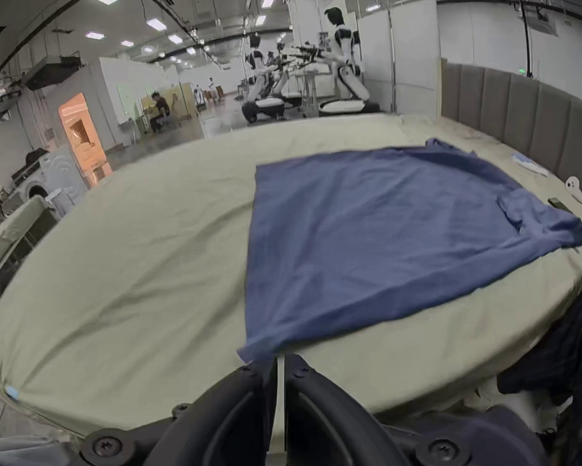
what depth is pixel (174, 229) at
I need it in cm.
37.1 centimetres
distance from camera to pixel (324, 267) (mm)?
259 millimetres
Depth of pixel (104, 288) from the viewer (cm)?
26.8 centimetres
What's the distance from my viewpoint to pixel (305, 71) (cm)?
325.1 centimetres
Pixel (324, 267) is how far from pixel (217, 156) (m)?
0.602 metres
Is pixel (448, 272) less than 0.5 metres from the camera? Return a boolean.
True
